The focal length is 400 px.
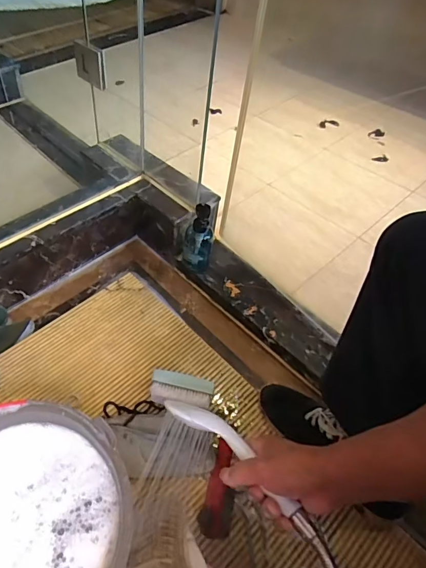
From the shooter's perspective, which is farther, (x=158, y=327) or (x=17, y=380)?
(x=158, y=327)

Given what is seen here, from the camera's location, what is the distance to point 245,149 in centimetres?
133.0

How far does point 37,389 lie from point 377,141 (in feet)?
4.538

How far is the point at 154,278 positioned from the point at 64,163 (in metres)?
0.580

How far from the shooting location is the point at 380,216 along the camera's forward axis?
1235mm

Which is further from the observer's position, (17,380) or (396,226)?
(17,380)

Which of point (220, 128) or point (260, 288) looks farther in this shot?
point (220, 128)

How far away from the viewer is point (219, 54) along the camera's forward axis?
1608mm

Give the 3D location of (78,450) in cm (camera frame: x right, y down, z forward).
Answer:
(-20.0, 24.0, 58.0)

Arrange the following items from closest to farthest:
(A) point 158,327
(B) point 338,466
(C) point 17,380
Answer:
(B) point 338,466, (C) point 17,380, (A) point 158,327

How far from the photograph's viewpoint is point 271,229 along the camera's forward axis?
1145 mm

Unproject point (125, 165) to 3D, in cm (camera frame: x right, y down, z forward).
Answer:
(-23.9, -32.4, 102.1)

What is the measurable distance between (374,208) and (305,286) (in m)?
0.399

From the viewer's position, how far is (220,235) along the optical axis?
1085 millimetres

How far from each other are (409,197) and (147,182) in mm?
804

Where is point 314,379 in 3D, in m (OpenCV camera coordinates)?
(0.190, 0.182, 0.862)

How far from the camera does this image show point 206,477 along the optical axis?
2.350ft

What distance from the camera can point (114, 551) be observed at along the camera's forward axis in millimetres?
518

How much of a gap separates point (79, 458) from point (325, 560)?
326mm

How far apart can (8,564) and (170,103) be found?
55.79 inches

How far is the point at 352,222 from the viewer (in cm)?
120.5

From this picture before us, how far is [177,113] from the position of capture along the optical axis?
142.1 centimetres

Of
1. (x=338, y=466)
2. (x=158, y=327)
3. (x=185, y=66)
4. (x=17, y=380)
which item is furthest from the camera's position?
(x=185, y=66)
